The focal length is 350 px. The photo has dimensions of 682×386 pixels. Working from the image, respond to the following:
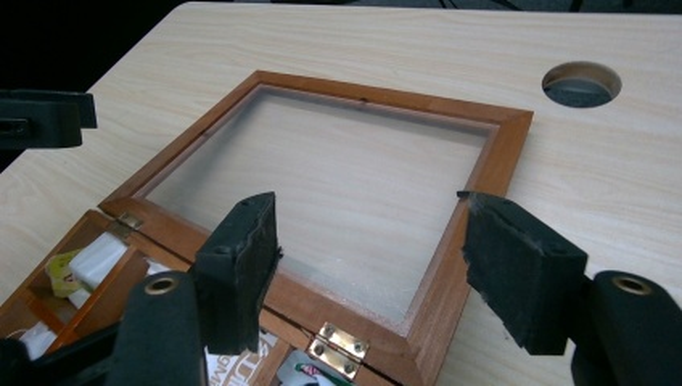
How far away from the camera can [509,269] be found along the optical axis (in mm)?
78

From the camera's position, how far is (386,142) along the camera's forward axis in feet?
0.914

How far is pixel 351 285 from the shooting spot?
0.223m

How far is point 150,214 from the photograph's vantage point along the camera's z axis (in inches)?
9.43

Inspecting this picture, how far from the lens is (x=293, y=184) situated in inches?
11.04

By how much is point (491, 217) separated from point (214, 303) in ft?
0.213

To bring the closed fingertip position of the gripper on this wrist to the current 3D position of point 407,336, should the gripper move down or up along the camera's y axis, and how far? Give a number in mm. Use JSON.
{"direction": "down", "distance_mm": 58}

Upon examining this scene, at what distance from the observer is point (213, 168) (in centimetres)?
31.7

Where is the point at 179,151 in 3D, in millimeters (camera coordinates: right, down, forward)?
(-133, -34, 288)

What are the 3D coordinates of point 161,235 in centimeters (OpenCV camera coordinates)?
(-11.5, 2.8, 22.4)

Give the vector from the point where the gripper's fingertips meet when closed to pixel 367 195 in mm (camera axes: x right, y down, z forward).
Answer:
(11, -5, 144)

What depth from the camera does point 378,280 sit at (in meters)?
0.219

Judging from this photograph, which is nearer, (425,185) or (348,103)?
(425,185)

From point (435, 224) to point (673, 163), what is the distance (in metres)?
0.145

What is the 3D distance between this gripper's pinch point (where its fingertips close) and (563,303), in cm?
5.8

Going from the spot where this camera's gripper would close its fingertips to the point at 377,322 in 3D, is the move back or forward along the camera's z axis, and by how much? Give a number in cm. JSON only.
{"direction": "forward", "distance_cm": 5.0}

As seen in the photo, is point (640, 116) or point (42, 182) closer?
point (640, 116)

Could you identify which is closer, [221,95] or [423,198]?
[423,198]

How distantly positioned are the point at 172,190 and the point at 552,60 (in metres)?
0.340

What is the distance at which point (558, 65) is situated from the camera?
27.3cm

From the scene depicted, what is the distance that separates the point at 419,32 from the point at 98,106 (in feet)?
1.290

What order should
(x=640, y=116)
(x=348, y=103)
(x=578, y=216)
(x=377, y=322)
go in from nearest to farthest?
(x=377, y=322) → (x=578, y=216) → (x=640, y=116) → (x=348, y=103)

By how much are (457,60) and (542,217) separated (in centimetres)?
16.3

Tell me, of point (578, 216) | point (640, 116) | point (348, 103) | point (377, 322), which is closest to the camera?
point (377, 322)

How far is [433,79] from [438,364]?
9.21 inches

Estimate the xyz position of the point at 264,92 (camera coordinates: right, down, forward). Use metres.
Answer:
(-0.073, -0.097, 0.339)

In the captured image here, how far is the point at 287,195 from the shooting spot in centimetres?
27.6
